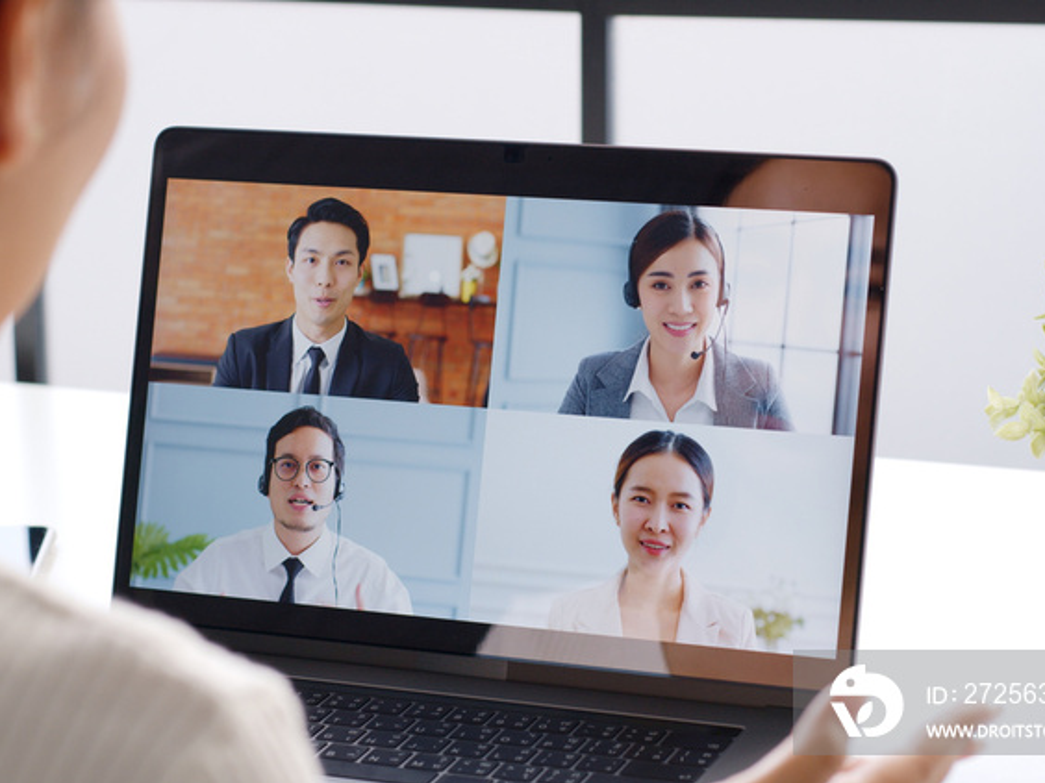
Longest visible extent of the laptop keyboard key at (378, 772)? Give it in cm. about 4.9 centimeters
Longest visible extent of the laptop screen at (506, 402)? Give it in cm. about 36.0 centimeters
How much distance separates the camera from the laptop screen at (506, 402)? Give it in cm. about 85.6 centimeters
